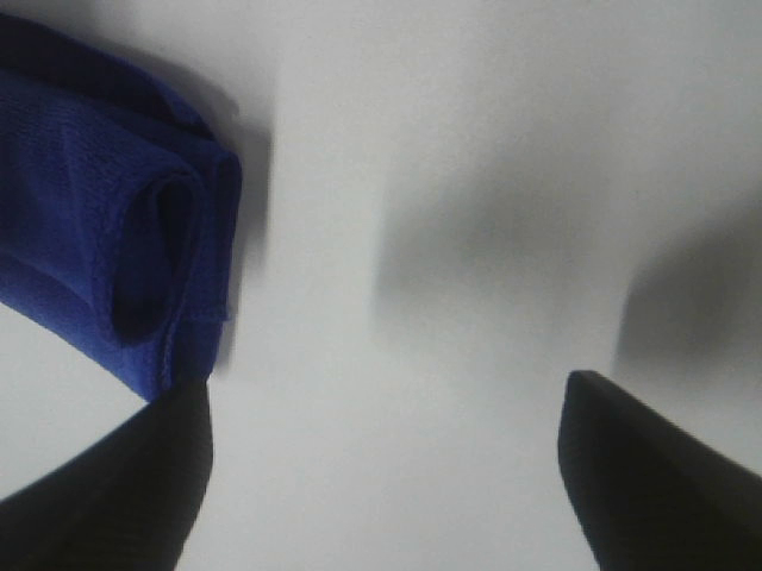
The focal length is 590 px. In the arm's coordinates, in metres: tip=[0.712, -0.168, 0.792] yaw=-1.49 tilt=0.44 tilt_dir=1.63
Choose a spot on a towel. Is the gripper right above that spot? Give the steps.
Towel: at (120, 187)
Where the gripper would land: (445, 335)
Error right in the image ~ -0.063 m
Error up in the image ~ 0.041 m
Image right, in the arm's axes = (cos(yaw), sin(yaw)) = (cos(-1.49), sin(-1.49)) = (0.081, -0.997)
Image up, in the arm's axes = (-sin(yaw), cos(yaw)) = (0.997, 0.081)
Move = error right * image right + error up * image up = -0.063 * (0.081, -0.997) + 0.041 * (0.997, 0.081) = (0.036, 0.066) m
Goal = tip + move = (0.712, -0.168) + (0.036, 0.066) = (0.748, -0.102) m
Length of the move = sqrt(0.036**2 + 0.066**2) = 0.075 m
Lined up (within 0.02 m)? 0.075 >= 0.02, so no
